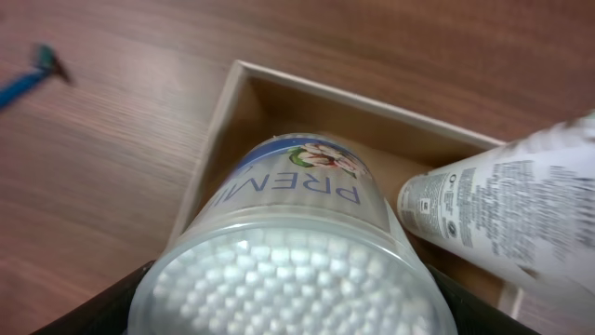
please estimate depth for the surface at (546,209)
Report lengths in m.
about 0.100 m

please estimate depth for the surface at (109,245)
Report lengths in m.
about 0.280 m

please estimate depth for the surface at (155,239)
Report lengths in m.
about 0.277 m

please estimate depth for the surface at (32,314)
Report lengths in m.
about 0.278 m

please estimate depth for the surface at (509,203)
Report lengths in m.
about 0.115 m

